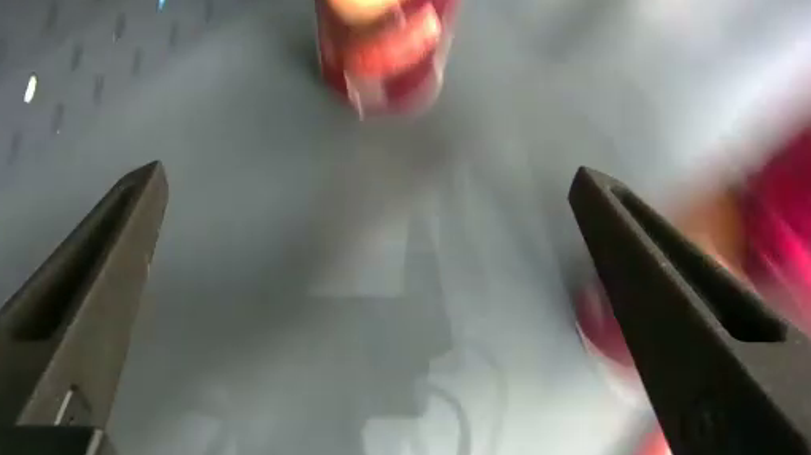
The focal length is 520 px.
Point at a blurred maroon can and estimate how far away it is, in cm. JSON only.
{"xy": [380, 7], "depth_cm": 20.2}
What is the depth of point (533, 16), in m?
0.29
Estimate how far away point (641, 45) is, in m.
0.28
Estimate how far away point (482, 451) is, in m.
0.20
